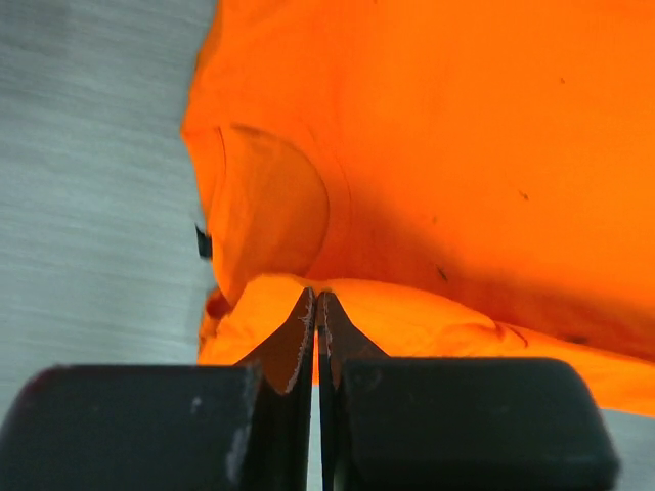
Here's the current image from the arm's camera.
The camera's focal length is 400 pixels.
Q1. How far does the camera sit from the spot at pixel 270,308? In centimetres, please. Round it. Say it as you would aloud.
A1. twenty-six centimetres

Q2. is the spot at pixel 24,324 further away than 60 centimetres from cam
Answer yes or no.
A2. no

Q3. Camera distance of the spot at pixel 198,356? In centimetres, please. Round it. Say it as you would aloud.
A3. thirty-one centimetres

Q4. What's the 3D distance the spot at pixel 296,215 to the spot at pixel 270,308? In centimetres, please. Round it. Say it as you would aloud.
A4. six centimetres

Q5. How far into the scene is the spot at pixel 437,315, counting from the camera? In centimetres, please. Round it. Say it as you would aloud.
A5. twenty-eight centimetres

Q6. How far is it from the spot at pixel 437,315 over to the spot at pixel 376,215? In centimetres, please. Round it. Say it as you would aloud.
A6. eight centimetres

